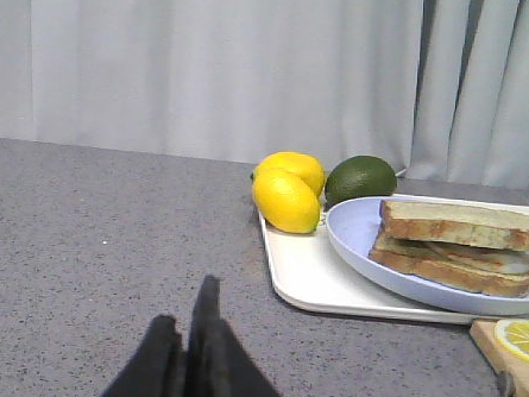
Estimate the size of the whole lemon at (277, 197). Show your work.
Actual span ≈ 7.3 cm
Edge pixels: (252, 189), (318, 212)
Span in pixels = sqrt((318 - 252)^2 + (212 - 189)^2) = 70 px
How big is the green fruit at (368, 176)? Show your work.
Actual span ≈ 7.5 cm
Edge pixels: (326, 185), (393, 171)
Span in pixels = sqrt((393 - 326)^2 + (185 - 171)^2) = 68 px
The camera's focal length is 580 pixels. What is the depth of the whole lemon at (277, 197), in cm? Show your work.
Depth = focal length * actual span / span in pixels = 580 * 7.3 / 70 = 60.5 cm
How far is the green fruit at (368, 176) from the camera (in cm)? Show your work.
Depth = focal length * actual span / span in pixels = 580 * 7.5 / 68 = 64.0 cm
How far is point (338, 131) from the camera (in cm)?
80.8
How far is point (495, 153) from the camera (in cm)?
80.9
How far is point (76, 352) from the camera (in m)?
0.416
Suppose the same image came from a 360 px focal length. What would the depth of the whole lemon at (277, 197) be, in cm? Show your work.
Depth = focal length * actual span / span in pixels = 360 * 7.3 / 70 = 37.5 cm
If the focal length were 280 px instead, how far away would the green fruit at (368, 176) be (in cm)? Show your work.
Depth = focal length * actual span / span in pixels = 280 * 7.5 / 68 = 30.9 cm
